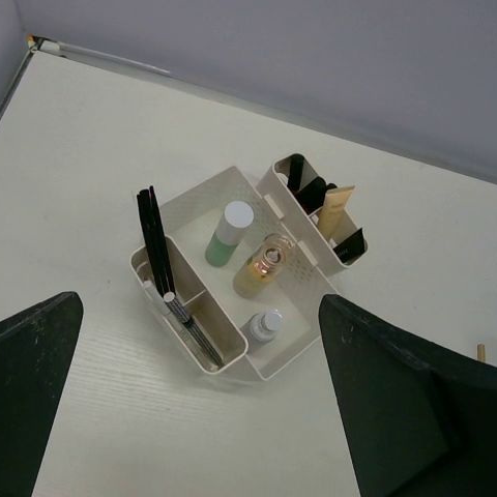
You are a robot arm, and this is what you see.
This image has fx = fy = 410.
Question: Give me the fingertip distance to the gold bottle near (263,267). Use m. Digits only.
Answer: 0.269

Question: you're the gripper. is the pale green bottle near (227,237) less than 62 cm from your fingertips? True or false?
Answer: true

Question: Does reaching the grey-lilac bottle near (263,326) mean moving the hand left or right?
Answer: right

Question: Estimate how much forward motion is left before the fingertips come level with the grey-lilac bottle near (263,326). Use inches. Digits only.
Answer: 4.3

